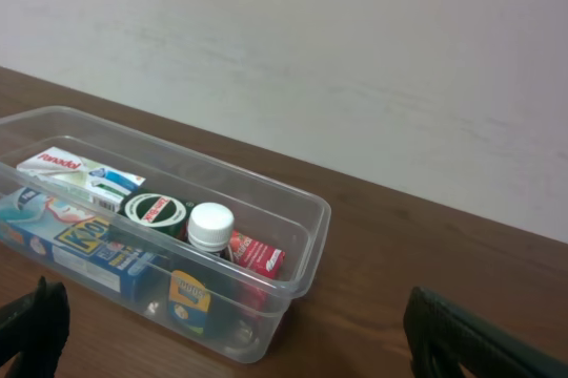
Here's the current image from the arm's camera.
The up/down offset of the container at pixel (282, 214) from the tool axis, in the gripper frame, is 8.9 centimeters down.
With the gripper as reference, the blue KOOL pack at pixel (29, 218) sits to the left.
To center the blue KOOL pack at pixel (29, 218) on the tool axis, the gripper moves 18.0 centimeters left and 7.6 centimeters down.
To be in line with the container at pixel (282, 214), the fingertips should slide 4.3 centimeters right.
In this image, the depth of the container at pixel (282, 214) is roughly 32.9 centimeters.
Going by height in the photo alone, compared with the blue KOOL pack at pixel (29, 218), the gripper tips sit lower.
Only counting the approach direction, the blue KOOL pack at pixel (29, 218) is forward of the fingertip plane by 18.3 centimeters.
